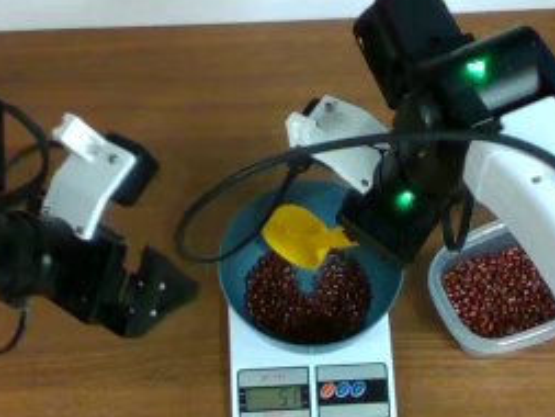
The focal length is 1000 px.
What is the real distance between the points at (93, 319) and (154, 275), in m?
0.053
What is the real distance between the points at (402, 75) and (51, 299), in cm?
29.7
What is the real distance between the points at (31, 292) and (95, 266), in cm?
4.7
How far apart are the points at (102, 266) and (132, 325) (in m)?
0.047
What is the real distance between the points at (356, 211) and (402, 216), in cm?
3.3
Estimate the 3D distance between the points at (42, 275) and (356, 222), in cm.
22.2
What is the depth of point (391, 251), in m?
0.718
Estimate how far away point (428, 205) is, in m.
0.692
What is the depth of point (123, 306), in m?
0.714
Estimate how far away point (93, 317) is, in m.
0.705
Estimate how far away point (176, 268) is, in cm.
73.4
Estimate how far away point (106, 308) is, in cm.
71.1
